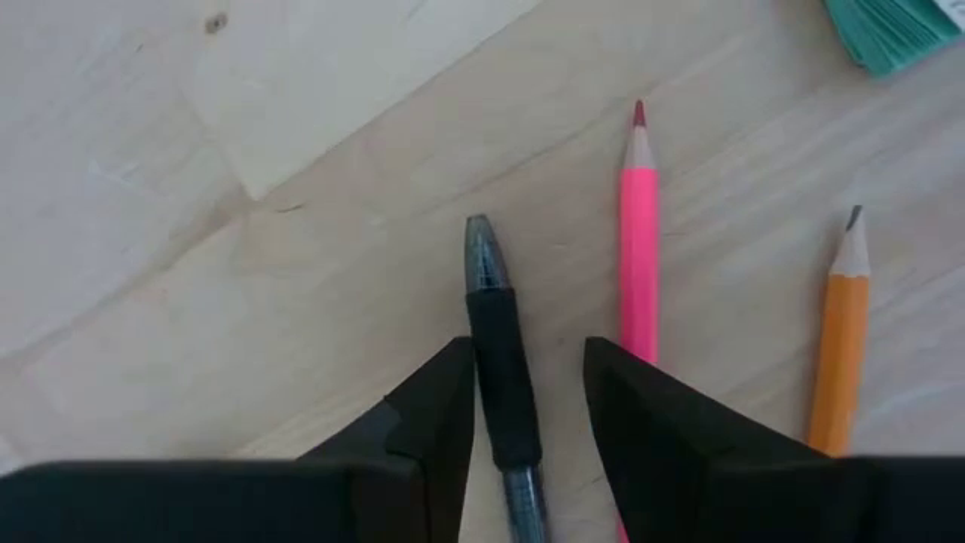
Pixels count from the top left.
### What's the range from the camera to the pen near (502, 362)?
[a] 10 centimetres
[b] 20 centimetres
[a] 10 centimetres

